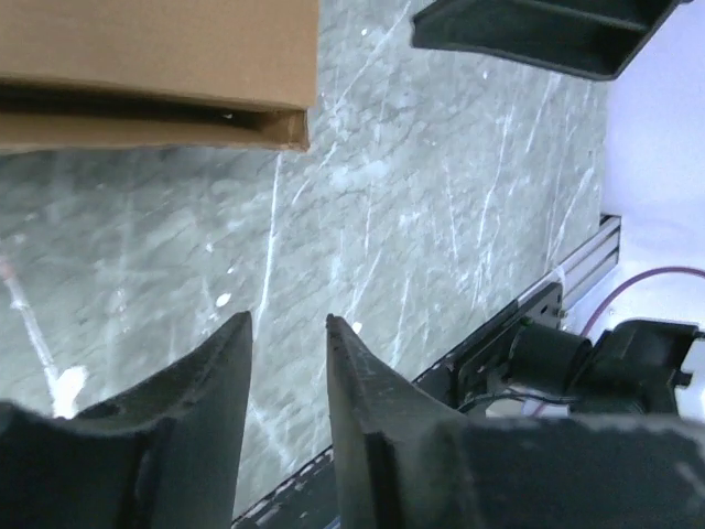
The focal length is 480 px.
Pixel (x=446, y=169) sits 14.1 in from the camera.
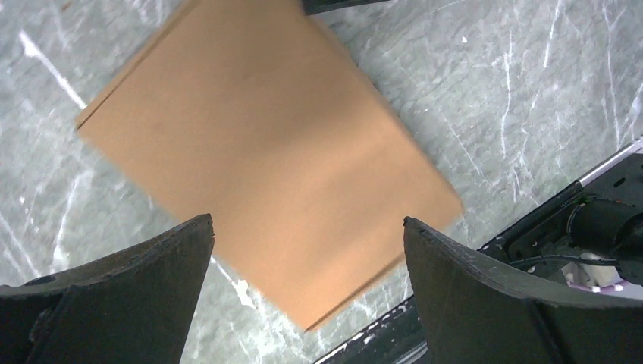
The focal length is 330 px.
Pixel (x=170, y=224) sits 12.8 in from the camera.
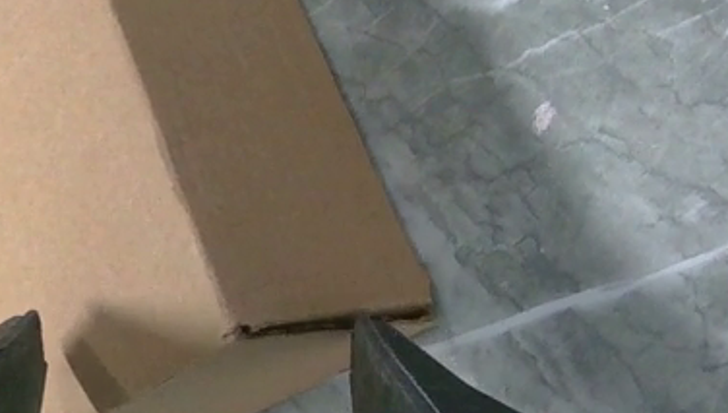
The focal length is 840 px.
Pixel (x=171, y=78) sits 5.8 in from the camera.
